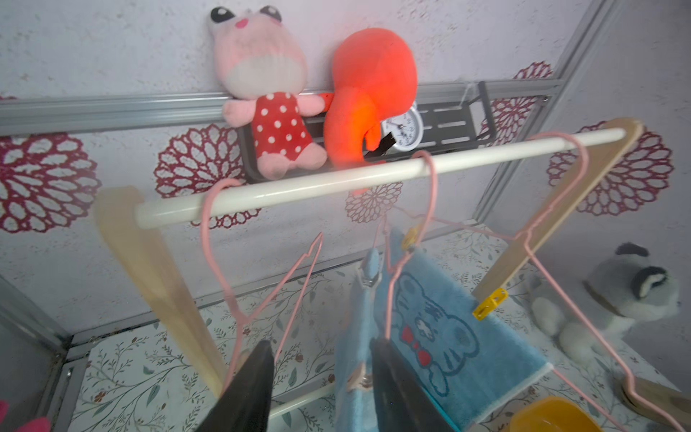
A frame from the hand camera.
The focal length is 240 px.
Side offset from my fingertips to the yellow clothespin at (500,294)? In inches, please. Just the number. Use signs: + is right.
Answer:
8.4
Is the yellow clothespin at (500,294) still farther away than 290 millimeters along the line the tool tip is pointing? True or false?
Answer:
False.
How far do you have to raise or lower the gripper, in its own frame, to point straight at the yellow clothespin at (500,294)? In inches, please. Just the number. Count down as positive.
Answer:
5.2
